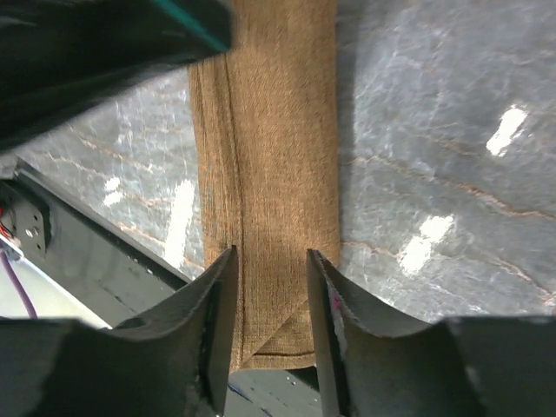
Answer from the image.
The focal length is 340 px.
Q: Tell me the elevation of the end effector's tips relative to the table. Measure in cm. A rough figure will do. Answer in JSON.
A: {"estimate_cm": 6}
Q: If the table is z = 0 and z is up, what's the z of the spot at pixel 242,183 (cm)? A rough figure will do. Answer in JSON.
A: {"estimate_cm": 2}
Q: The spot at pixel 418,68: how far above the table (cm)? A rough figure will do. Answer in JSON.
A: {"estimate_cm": 0}
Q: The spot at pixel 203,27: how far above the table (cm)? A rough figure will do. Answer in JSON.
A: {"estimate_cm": 8}
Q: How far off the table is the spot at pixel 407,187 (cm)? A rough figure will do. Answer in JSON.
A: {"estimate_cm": 0}
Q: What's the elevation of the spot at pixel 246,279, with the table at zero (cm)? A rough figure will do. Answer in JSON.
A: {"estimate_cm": 3}
